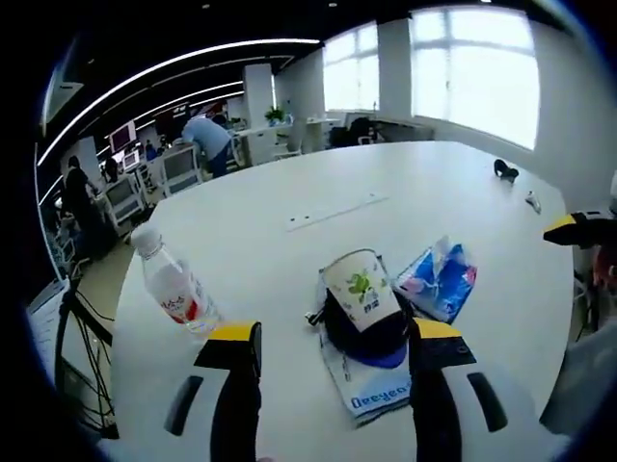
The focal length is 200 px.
the thin white strip at (335, 212) camera depth ... 0.476 metres
depth at the flat white packet at (371, 395) ... 0.160 metres
nearest to cam (the paper cup at (361, 287)|the white bench at (289, 183)) ... the paper cup
the dark cap at (371, 337) z-depth ... 0.206 metres
